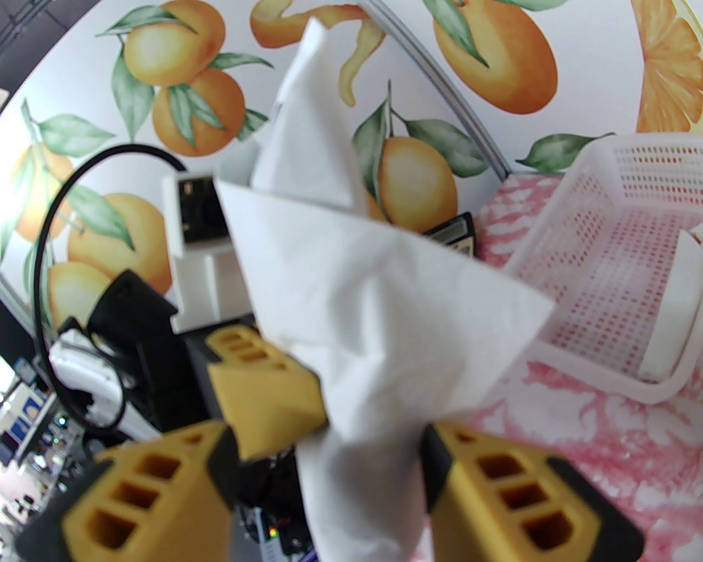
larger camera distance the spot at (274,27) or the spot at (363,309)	the spot at (274,27)
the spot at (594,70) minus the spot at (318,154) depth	27.5 centimeters
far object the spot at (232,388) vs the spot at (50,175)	the spot at (50,175)
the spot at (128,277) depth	22.2 centimeters
